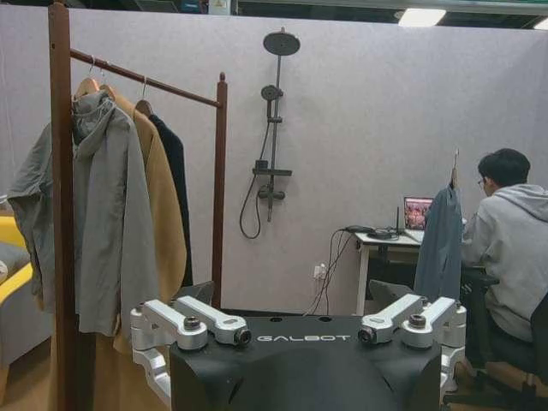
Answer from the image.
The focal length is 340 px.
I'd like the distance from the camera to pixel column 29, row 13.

Depth: 2.34 metres.

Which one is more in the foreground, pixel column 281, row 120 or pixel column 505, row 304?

Pixel column 505, row 304 is nearer.

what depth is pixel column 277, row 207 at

Somewhere near 2.51 metres.

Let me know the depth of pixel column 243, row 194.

It's about 2.51 metres away.

